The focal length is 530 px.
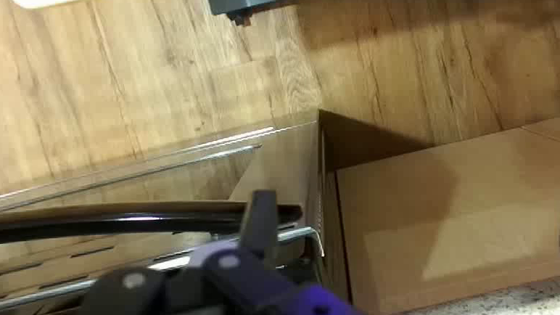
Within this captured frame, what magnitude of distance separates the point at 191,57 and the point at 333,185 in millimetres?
392

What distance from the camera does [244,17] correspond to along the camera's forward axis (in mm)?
1047

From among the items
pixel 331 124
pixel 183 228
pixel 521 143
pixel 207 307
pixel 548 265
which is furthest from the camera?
pixel 331 124

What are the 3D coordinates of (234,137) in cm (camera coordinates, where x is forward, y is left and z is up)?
(106.8, 8.8, 4.0)

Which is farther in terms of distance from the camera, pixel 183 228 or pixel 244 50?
pixel 244 50

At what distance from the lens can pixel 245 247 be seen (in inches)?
4.96

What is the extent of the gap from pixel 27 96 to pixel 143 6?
0.961ft

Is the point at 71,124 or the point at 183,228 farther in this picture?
the point at 71,124

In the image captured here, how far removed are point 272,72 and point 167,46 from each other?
211 millimetres

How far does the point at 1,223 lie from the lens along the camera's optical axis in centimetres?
38.8

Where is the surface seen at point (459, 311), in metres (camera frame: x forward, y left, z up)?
(0.386, -0.134, -0.114)

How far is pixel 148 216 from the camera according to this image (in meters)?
0.383

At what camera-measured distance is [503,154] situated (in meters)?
0.843

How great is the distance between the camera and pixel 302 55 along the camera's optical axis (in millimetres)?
1067

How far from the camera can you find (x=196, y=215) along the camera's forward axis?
1.252 feet

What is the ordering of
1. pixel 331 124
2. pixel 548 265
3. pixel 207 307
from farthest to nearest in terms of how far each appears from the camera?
pixel 331 124 → pixel 548 265 → pixel 207 307

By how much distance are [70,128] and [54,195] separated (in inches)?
5.71

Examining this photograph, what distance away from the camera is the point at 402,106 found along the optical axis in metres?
1.072

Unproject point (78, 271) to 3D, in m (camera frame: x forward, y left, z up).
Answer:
(0.400, 0.145, -0.083)

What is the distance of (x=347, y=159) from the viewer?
110.0 cm

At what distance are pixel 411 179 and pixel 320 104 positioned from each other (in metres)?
0.304

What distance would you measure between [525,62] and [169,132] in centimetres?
73.6

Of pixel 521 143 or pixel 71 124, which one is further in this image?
pixel 71 124
